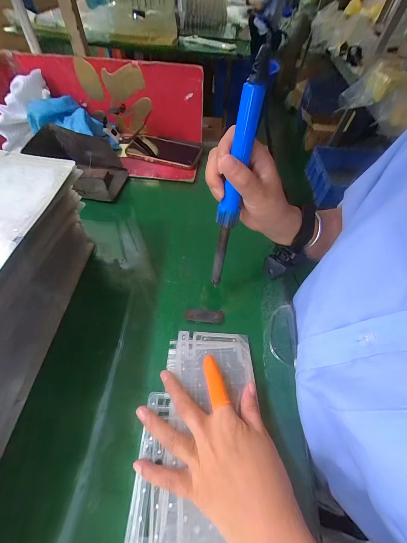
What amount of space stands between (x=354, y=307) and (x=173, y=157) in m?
0.61

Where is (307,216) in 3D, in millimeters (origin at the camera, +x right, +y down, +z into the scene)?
(137, -72, 295)

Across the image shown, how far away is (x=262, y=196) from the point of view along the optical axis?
0.744 feet

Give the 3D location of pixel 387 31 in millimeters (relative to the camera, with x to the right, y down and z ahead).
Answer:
(892, -1164, 1089)

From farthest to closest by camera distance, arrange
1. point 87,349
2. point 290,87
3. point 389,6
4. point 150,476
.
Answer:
point 290,87 > point 389,6 > point 87,349 > point 150,476

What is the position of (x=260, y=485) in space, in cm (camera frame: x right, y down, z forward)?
(4.6, 17.2, 18.0)

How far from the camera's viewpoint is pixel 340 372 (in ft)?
0.64

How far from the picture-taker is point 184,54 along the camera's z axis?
1.14m

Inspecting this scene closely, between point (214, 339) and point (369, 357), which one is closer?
point (369, 357)

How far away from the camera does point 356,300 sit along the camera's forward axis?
20.0cm

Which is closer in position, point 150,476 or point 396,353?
point 396,353

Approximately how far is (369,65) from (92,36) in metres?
1.41

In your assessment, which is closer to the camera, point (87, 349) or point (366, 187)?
point (366, 187)

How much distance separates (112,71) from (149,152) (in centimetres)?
17.0

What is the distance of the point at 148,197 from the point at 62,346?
0.33m

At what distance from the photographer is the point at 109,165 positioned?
18.70 inches

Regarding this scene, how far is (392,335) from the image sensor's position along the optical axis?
0.18 meters

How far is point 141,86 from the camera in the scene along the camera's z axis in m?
0.52

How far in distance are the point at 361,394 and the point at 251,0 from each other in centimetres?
252.3

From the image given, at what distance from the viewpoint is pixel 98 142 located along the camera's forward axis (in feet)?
1.40

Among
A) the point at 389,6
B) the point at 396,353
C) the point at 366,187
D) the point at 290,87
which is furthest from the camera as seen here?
the point at 290,87

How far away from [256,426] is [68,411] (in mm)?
302

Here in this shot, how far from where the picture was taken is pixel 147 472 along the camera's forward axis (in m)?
0.22
